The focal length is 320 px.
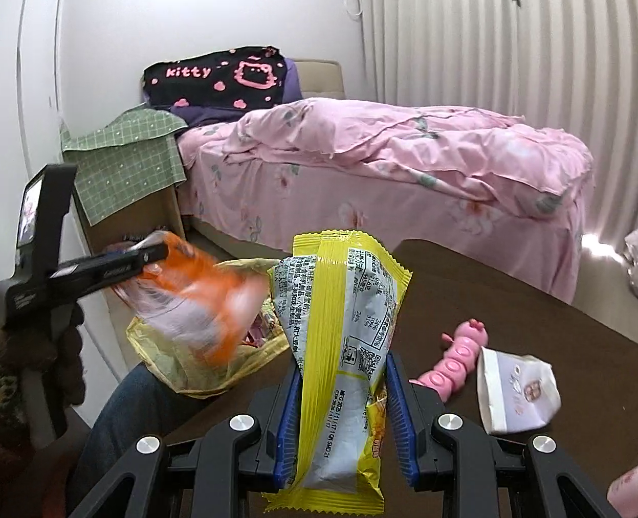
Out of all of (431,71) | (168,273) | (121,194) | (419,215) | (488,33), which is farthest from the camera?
(431,71)

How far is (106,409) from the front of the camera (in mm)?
282

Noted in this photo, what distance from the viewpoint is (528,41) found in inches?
56.83

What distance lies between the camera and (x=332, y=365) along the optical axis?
0.316 feet

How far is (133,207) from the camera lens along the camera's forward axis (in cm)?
172.6

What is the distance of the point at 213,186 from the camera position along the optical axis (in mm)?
1407

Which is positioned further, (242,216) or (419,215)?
(242,216)

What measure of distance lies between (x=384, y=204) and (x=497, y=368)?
0.50 meters

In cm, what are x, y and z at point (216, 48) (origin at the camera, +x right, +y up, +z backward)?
(-73.2, 145.6, -175.2)

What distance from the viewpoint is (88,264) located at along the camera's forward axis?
0.18 m

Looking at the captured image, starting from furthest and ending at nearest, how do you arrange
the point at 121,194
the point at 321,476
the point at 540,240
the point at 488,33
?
1. the point at 488,33
2. the point at 121,194
3. the point at 540,240
4. the point at 321,476

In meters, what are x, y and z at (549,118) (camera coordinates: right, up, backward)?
(1.545, 1.014, -1.592)

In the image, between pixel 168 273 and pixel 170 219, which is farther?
pixel 170 219

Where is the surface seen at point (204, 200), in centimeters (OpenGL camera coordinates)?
(-59.1, 30.8, -154.2)

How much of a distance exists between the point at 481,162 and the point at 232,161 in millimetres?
937

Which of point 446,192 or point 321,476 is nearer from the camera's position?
point 321,476

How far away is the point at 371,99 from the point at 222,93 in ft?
4.91

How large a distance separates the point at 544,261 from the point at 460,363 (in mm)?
344

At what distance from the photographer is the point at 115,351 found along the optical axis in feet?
3.13

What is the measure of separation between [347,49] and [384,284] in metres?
3.04

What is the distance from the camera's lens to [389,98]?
2.52m

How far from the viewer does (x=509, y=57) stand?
1.62 m

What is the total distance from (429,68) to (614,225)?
1.85 metres
